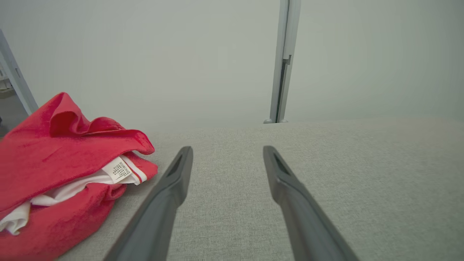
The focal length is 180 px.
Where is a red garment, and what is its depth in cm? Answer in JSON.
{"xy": [58, 147], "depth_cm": 21.5}
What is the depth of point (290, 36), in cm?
63.0
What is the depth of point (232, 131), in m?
0.429
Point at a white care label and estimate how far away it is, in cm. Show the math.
Location: (116, 169)
Edge pixels: (110, 161), (123, 179)
Size in the image = sqrt((123 - 110)**2 + (179 - 161)**2) = 22 px
Real size ~ 2.9 cm
Distance from the camera = focal length * real size / size in the image = 180 * 2.9 / 22 = 23.7 cm
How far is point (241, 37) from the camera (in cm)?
63.0
